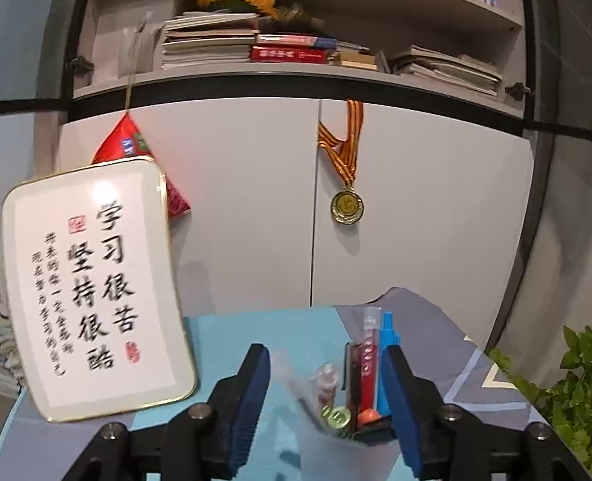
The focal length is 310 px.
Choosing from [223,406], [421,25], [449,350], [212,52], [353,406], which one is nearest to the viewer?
[223,406]

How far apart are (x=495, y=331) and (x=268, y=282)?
2.279 ft

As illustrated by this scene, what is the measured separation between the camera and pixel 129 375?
24.4 cm

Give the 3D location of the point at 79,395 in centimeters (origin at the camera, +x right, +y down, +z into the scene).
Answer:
(-21.9, 14.0, 21.9)

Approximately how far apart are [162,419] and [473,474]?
0.280 meters

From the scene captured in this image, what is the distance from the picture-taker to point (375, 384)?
7.06 inches

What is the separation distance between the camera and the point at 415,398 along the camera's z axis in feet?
0.256

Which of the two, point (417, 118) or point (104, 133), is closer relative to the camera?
point (104, 133)

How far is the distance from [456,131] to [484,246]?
28.6cm

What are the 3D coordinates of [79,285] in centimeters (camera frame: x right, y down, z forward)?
(-20.7, 3.5, 23.9)

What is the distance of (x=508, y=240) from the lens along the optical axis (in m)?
0.644

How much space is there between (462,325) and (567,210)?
424 mm

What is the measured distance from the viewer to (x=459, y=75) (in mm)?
622

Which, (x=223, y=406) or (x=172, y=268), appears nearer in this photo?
(x=223, y=406)

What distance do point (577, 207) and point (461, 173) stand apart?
33.8 centimetres

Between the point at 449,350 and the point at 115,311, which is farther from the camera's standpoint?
the point at 449,350

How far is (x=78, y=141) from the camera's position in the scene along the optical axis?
46.9 centimetres

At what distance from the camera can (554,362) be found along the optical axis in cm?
55.7

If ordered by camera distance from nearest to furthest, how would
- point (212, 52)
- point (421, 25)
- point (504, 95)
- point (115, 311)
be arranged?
point (115, 311), point (212, 52), point (504, 95), point (421, 25)

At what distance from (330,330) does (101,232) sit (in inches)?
11.63

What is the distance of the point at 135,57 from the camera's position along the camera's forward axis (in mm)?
468

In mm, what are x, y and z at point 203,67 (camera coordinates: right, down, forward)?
(-176, -320, 488)

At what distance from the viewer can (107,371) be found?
0.236 m
